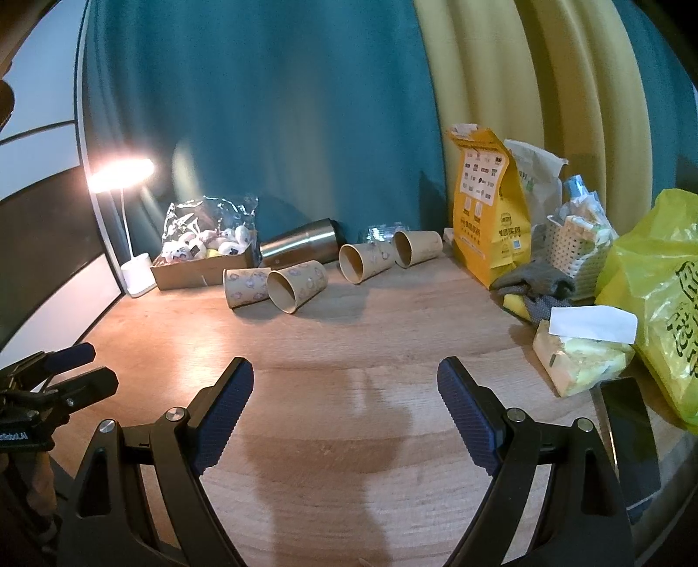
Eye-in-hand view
**Question:** how much further is the patterned cup at 245,286 than the yellow bag at 489,210 from the cam
Answer in millimetres. No need to be exact.
**Answer:** 64

**Question:** how much further is point 517,294 than point 461,493 from the cam
Answer in millimetres. No need to be exact.
**Answer:** 171

**Question:** how much further is point 184,307 than point 330,346 from the cam
Answer in millimetres. No need to be exact.
**Answer:** 117

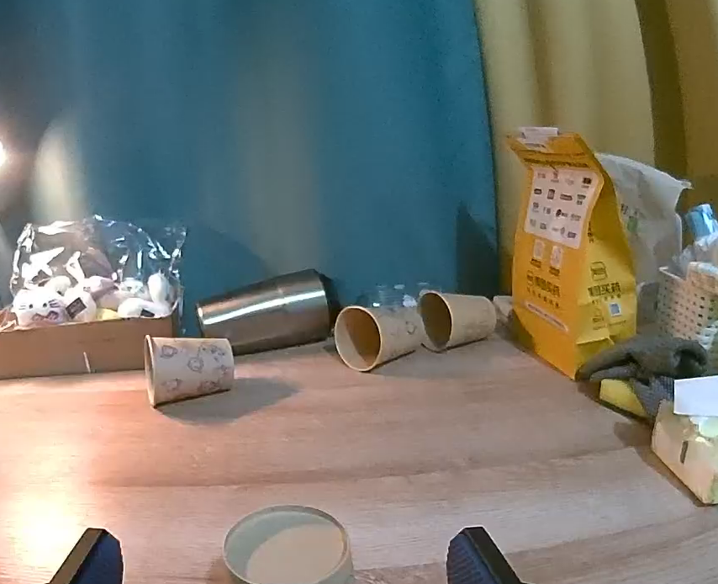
**Question:** how much further is the steel tumbler at 265,323 than the wooden table at 377,432 from the cam
Answer in millimetres. No need to be exact.
**Answer:** 161

**Question:** how much further is point 117,39 than point 134,566 from the cam
Answer in millimetres. No need to be exact.
**Answer:** 293

